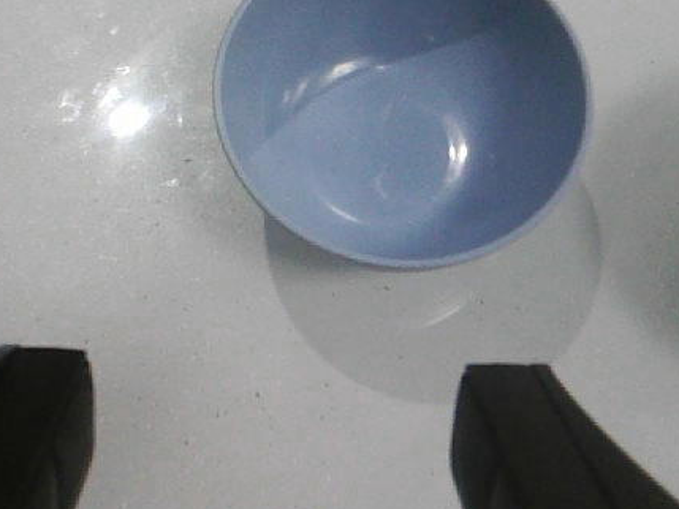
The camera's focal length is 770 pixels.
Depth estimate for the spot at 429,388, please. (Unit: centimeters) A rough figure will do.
It's about 30cm away.
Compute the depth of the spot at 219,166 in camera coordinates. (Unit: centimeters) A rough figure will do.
That's 33cm.
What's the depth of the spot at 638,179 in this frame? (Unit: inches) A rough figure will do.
Close to 13in.
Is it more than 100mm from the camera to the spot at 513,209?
yes
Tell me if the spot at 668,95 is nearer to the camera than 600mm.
yes
